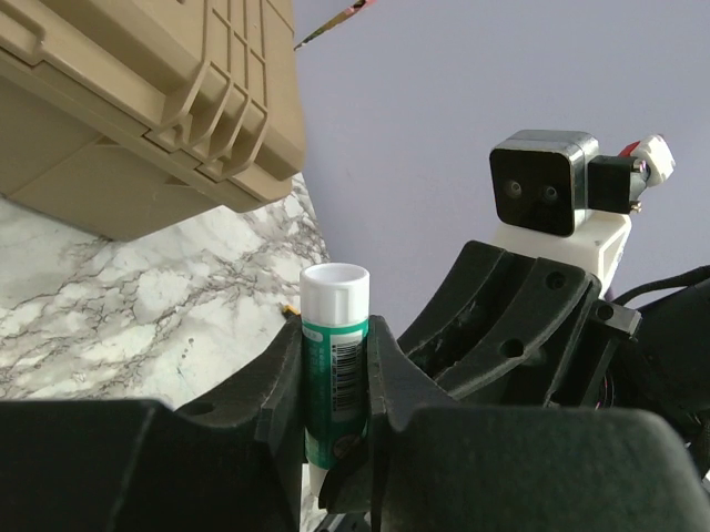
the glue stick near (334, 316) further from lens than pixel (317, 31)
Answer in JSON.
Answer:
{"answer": false}
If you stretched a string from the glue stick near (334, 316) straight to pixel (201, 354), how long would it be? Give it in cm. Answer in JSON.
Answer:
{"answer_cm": 39.9}
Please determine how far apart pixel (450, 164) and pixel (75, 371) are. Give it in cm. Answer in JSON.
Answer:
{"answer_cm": 60.2}
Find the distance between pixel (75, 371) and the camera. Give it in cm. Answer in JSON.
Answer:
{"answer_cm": 34.6}
